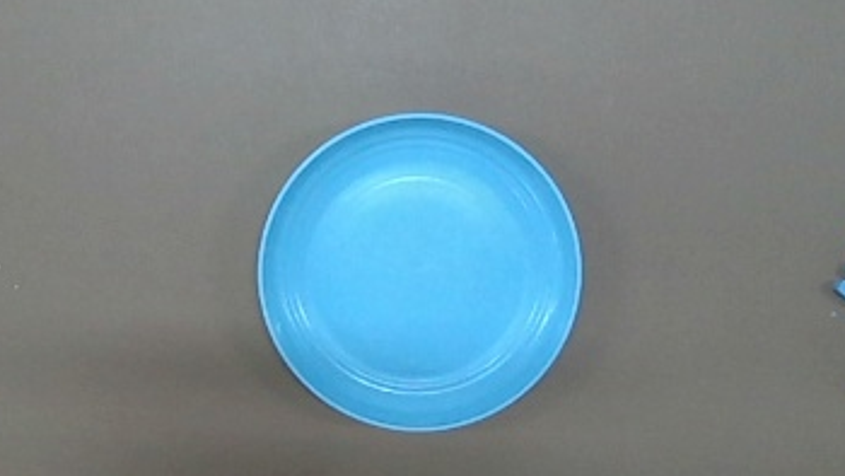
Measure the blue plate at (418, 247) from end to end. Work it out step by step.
Physical span ≈ 19.6 cm
Opposite edges: (307, 385), (533, 159)
Apparent span = sqrt((533 - 307)^2 + (385 - 159)^2) = 320 px
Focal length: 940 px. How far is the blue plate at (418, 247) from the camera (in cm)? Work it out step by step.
Depth = focal length * physical span / apparent span = 940 * 19.6 / 320 = 57.6 cm
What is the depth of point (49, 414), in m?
0.616
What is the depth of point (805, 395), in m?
0.596
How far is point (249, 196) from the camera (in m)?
0.598
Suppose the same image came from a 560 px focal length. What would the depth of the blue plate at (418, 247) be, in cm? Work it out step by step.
Depth = focal length * physical span / apparent span = 560 * 19.6 / 320 = 34.3 cm
